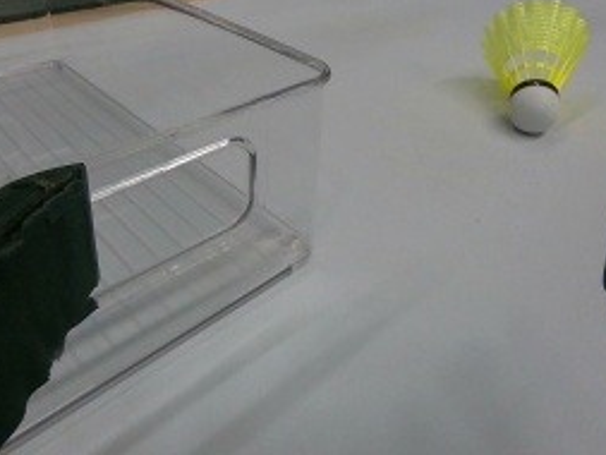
To fit around the yellow shuttlecock at (535, 32), the fingers should spread 5.5cm.
In this image, the depth of the yellow shuttlecock at (535, 32) is roughly 31.3cm.
